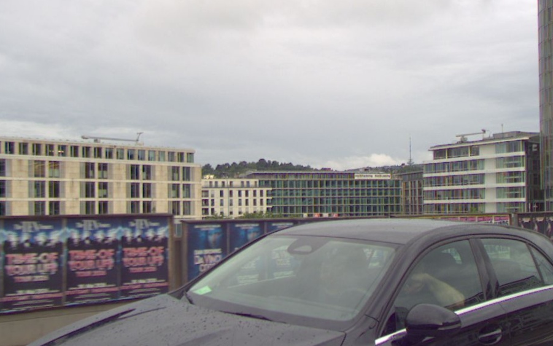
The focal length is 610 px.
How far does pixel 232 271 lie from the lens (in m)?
3.95

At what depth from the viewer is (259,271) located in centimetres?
401

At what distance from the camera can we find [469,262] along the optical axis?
204 inches

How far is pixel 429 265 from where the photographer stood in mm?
3745

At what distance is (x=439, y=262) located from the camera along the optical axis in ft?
12.2

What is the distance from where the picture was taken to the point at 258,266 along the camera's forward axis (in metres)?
4.04

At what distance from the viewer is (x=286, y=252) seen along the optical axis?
4174 mm
